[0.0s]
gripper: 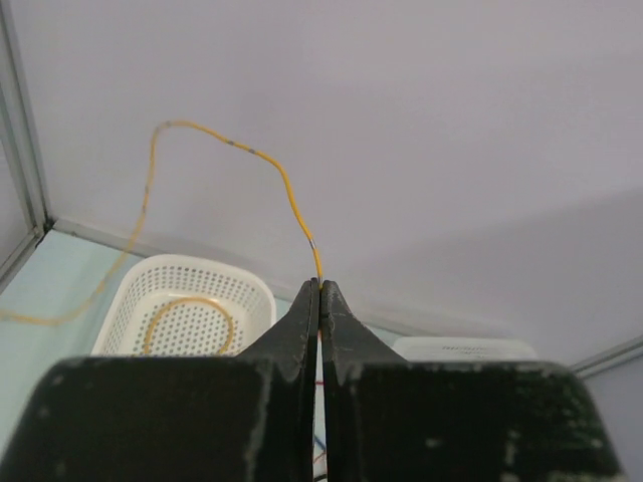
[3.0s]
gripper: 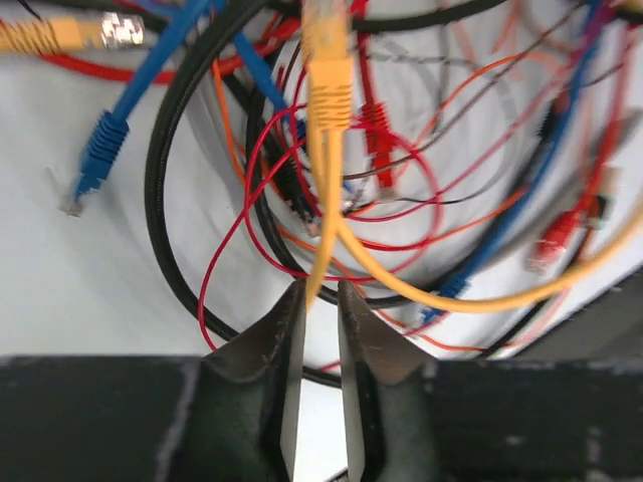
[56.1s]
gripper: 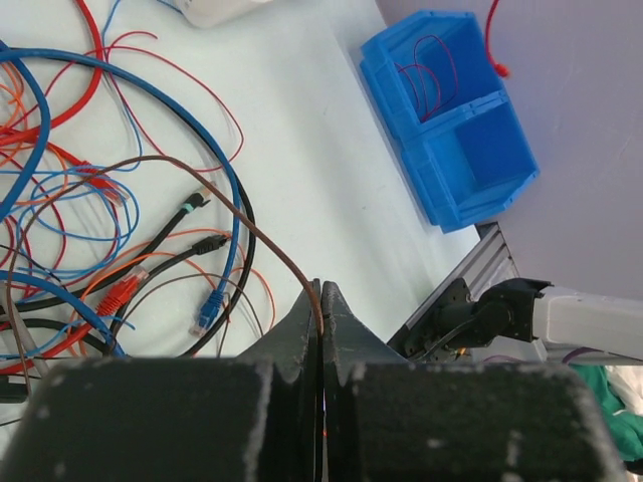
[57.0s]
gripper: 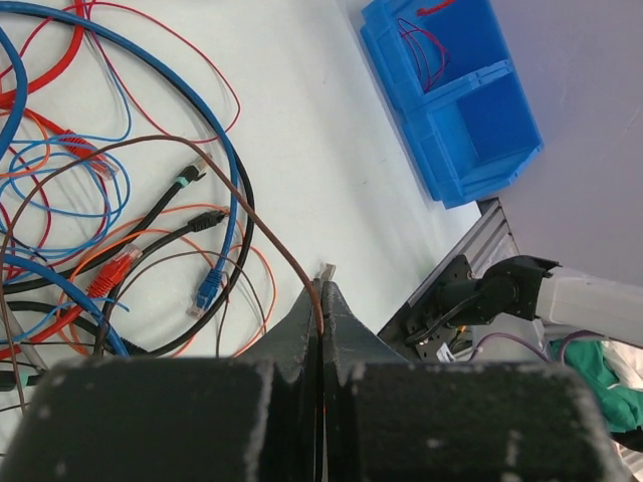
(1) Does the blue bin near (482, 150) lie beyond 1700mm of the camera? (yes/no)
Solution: No.
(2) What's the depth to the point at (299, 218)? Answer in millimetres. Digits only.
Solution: 422
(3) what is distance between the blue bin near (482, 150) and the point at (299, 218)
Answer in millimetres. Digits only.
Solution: 471
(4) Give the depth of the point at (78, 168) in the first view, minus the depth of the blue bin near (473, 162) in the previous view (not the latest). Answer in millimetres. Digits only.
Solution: -145
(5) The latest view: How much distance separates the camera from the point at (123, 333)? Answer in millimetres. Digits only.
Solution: 287
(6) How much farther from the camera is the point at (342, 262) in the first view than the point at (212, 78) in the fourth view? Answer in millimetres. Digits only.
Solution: 340
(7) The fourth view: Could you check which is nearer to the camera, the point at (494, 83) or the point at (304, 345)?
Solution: point at (304, 345)
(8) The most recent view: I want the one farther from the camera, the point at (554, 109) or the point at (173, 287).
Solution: point at (554, 109)
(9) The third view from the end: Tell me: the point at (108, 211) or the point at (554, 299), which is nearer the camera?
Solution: point at (108, 211)
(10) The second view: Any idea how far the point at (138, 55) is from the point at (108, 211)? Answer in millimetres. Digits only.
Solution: 65
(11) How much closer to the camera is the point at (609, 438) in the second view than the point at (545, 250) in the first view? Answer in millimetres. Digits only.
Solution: 620
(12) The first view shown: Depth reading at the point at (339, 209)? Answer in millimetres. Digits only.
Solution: 621
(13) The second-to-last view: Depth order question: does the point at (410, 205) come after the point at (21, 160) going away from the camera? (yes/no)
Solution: Yes.
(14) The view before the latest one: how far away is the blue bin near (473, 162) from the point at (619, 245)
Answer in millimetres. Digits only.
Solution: 287
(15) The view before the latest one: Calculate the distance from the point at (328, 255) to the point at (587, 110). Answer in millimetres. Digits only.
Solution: 500
